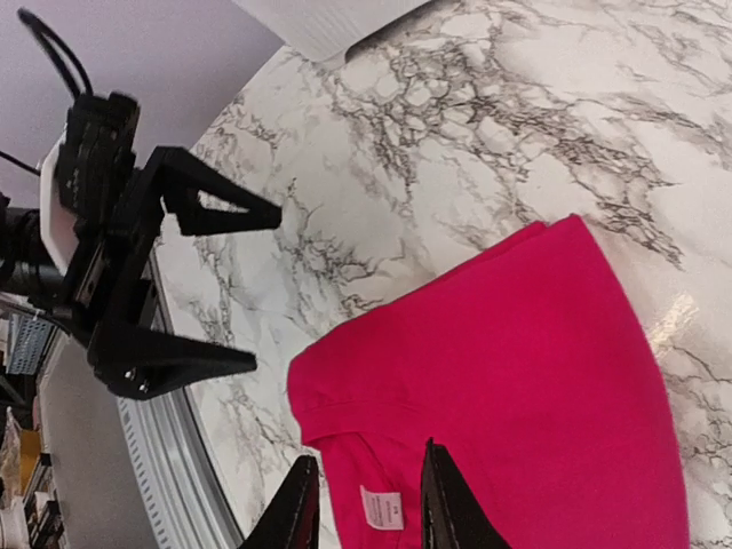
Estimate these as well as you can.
### in the image, relative to the label, is the red cloth at column 517, row 360 left or right?
(a) right
(b) left
(a) right

### quick one: in the image, would the red cloth at column 517, row 360 go down or up to get to the label?
(a) up
(b) down
(b) down

### Along the gripper's pointing axis, does a displacement of 2.3 in leave the fingertips short of the plane level with the red cloth at column 517, row 360?
(a) No
(b) Yes
(b) Yes

